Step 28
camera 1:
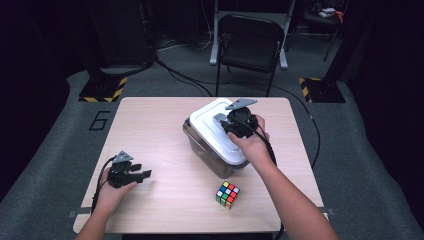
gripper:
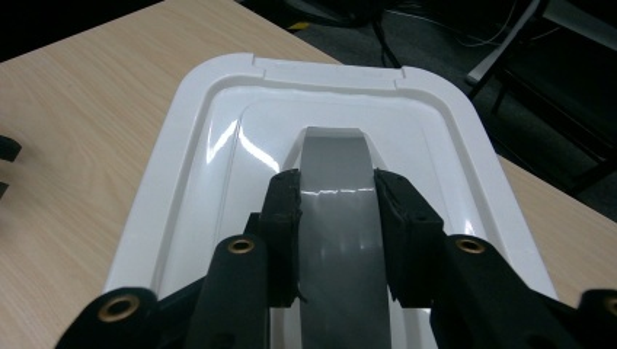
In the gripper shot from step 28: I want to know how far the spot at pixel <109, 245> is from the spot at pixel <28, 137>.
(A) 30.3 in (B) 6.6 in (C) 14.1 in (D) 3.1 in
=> B
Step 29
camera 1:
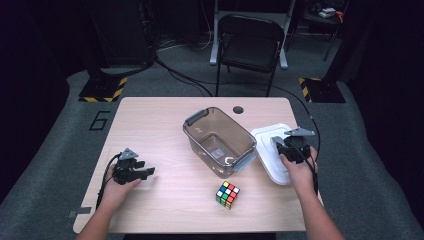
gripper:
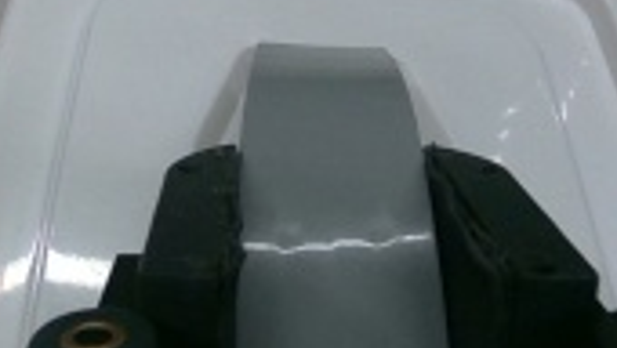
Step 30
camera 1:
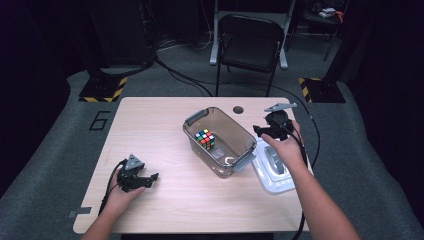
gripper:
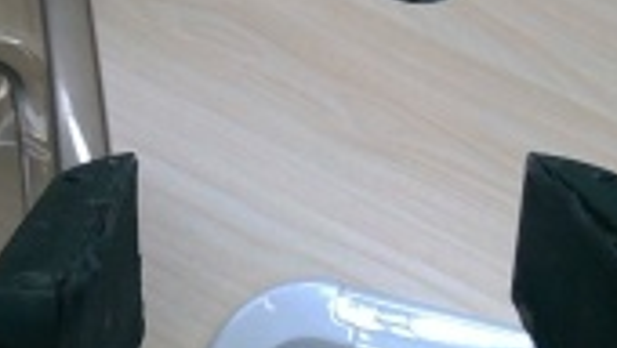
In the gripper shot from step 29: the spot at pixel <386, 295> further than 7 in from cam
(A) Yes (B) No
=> B
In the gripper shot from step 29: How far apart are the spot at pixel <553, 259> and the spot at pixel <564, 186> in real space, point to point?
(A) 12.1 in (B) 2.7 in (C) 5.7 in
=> C
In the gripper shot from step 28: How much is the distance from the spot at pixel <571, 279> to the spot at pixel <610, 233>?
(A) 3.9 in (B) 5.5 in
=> A
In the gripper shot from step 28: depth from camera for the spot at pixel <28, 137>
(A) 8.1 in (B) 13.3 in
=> B
